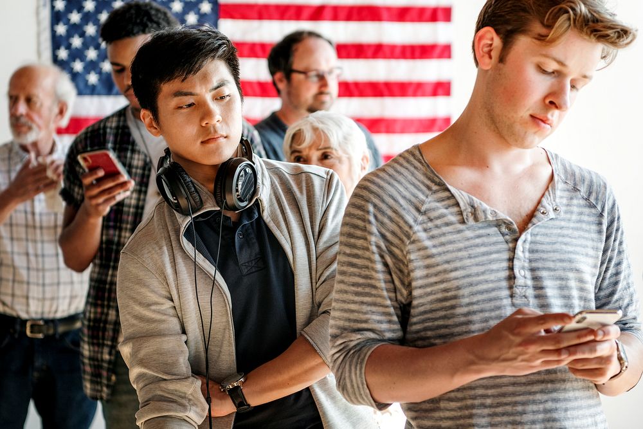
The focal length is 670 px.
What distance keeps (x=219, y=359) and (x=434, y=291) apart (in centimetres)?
49

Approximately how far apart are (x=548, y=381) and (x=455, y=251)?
10.1 inches

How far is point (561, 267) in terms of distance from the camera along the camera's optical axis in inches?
42.7

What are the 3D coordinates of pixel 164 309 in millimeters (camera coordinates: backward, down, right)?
(-1302, 184, -305)

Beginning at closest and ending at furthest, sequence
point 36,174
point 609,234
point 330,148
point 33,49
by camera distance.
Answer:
point 609,234, point 330,148, point 36,174, point 33,49

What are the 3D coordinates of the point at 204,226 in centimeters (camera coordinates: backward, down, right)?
(-135, 2, -24)

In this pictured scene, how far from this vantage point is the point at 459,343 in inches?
38.3

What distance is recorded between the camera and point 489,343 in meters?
0.94

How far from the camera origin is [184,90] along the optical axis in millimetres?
1395

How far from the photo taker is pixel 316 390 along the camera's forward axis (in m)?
1.35

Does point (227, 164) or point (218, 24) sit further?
point (218, 24)

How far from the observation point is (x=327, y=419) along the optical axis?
1.32m

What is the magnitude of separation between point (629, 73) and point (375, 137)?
131 centimetres

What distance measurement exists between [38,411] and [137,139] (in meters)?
1.24

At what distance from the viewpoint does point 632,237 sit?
3.35 metres

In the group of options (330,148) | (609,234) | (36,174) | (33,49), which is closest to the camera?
(609,234)

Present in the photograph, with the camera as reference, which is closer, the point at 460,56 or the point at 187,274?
the point at 187,274

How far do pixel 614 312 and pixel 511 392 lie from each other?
0.21 metres

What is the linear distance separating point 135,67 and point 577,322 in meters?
1.05

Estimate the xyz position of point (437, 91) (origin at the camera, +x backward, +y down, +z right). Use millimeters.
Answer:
(-3473, -639, 604)

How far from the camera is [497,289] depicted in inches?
41.4

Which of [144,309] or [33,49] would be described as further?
[33,49]

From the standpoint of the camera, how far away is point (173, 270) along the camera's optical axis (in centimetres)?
131
